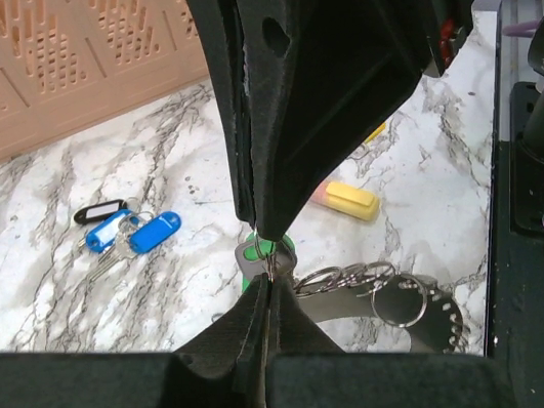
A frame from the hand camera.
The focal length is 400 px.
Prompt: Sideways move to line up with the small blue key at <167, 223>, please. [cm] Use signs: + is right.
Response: -10.0

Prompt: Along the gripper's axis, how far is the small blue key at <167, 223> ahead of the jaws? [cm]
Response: 15.0

